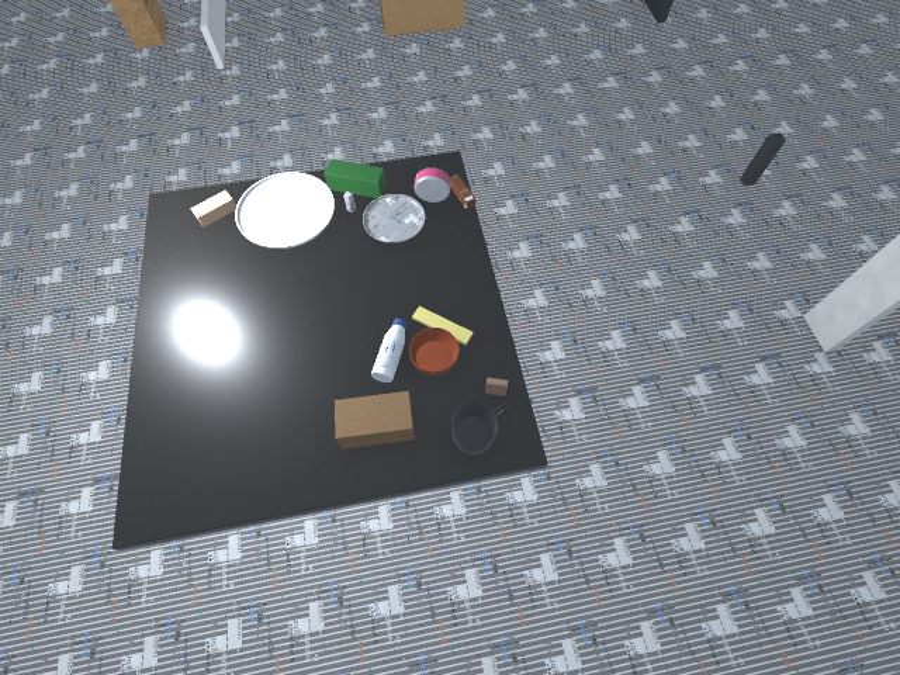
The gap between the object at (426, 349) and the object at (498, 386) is 2.9 in.
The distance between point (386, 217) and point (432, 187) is 5.2 in.
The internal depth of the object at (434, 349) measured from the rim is 1.4 in.
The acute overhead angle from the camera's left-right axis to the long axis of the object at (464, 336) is 29 degrees.
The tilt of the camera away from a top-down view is 28 degrees.
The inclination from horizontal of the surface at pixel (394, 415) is 0 degrees.
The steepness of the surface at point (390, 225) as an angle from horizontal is 0 degrees.
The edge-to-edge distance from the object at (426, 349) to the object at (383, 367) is 0.7 in.
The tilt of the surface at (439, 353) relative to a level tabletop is 0 degrees.
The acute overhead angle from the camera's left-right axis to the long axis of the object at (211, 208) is 40 degrees.
